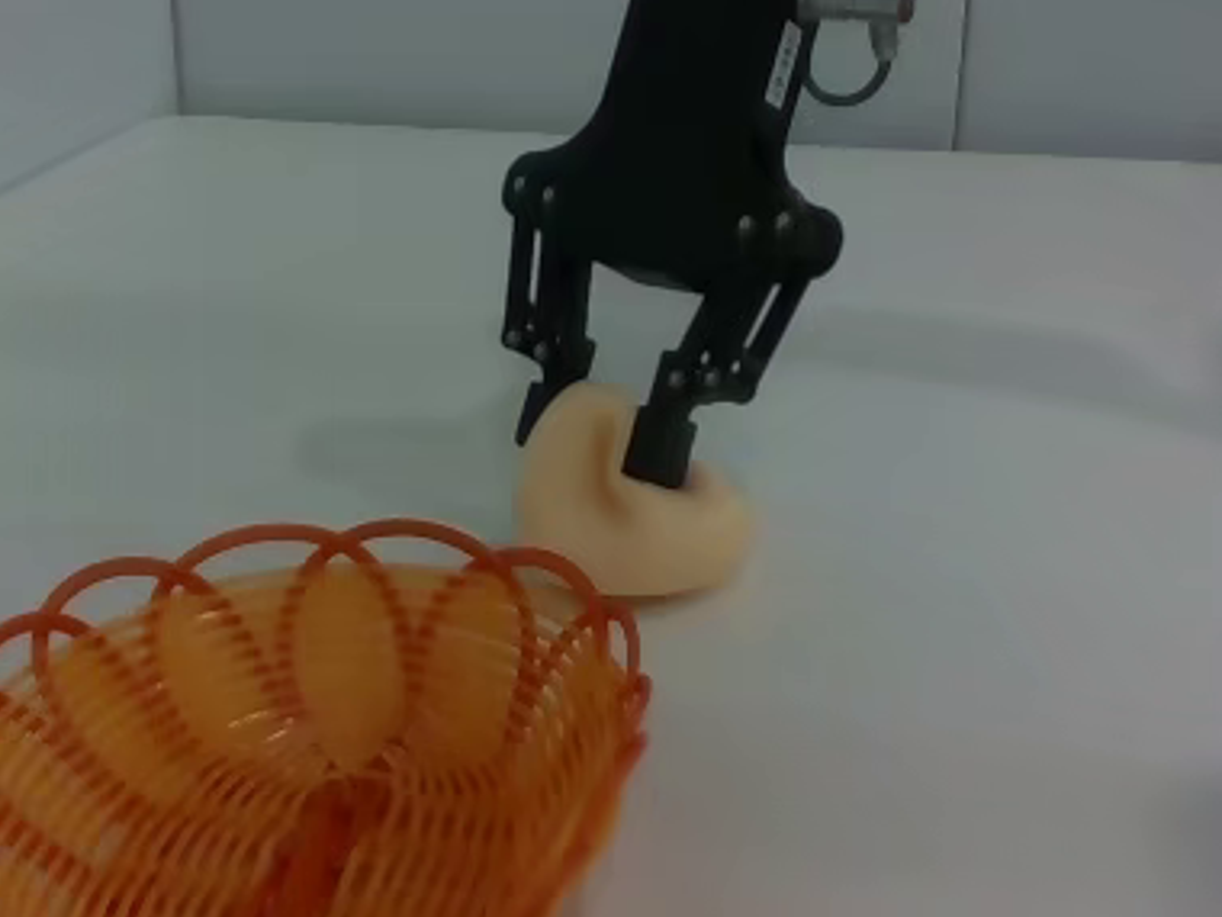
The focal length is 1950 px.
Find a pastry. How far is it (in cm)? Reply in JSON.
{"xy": [670, 532], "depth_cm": 49.1}
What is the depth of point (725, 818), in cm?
41.2
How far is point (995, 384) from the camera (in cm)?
63.3
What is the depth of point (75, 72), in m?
0.90
